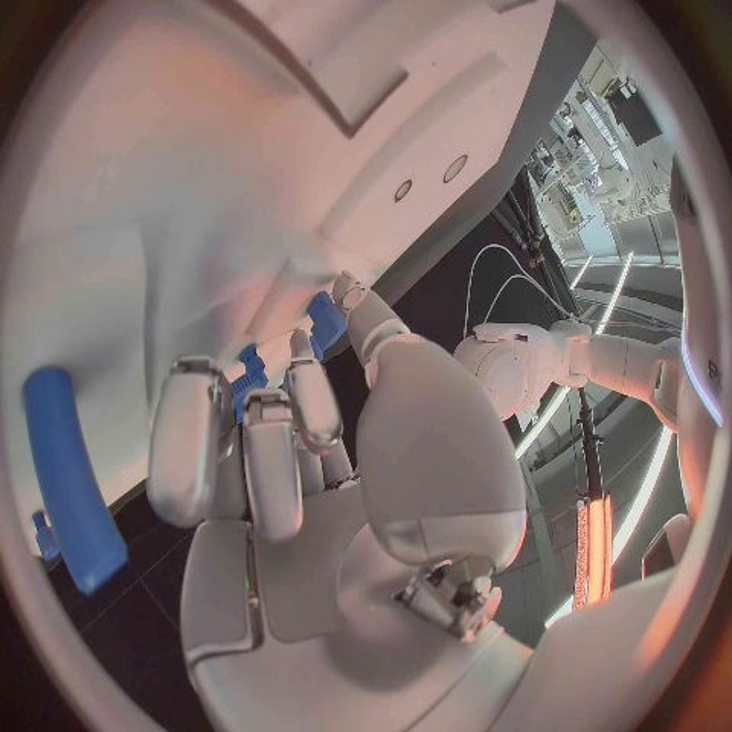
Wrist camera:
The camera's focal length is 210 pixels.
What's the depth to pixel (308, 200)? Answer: 7.0 cm
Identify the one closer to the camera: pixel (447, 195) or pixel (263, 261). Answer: Pixel (263, 261)
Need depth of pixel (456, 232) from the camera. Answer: 38.3 cm
